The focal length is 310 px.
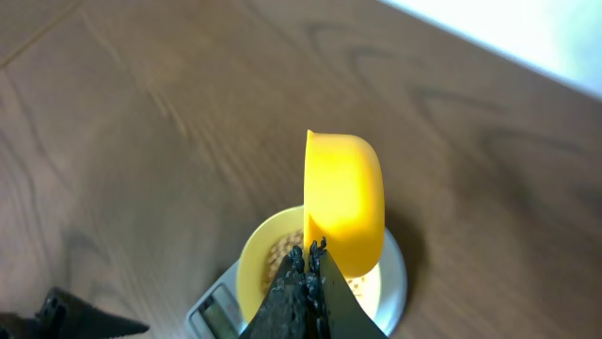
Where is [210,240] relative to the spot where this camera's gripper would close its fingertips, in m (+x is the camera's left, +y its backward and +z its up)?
(0.108, -0.281, -0.055)

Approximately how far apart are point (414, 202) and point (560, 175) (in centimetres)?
14.3

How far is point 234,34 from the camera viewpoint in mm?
509

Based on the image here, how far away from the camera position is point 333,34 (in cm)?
45.3

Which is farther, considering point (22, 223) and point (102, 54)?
point (102, 54)

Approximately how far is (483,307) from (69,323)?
0.332 metres

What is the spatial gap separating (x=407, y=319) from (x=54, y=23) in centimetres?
89.0

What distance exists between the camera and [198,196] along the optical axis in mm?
404

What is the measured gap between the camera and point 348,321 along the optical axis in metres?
0.058

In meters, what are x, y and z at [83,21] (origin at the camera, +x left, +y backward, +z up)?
(0.461, -0.648, 0.314)

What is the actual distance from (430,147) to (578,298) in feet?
0.611

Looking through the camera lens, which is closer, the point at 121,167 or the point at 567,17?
the point at 567,17

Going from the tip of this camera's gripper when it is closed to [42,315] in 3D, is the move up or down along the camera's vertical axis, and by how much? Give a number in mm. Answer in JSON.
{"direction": "down", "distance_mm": 68}

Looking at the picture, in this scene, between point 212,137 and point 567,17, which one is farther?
point 212,137

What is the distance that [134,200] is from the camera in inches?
16.97

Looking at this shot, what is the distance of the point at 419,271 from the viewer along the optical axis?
304 millimetres

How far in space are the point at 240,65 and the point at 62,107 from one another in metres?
0.352

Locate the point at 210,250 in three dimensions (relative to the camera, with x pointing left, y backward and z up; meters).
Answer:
(0.107, -0.371, -0.100)

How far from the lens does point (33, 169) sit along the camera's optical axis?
51.1 cm

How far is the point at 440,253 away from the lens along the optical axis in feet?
1.000

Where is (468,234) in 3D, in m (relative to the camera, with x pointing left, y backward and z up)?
(-0.172, -0.305, -0.067)

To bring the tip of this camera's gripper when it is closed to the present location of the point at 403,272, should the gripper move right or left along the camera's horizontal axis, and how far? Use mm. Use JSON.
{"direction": "right", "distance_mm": 99}

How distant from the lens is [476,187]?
320 millimetres

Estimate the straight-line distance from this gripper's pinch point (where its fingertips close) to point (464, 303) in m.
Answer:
0.262

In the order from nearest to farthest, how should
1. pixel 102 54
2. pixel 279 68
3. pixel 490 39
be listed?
pixel 490 39
pixel 279 68
pixel 102 54

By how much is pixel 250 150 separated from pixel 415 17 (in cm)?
29.6

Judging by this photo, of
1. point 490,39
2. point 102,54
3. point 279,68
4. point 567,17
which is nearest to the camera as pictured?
point 567,17
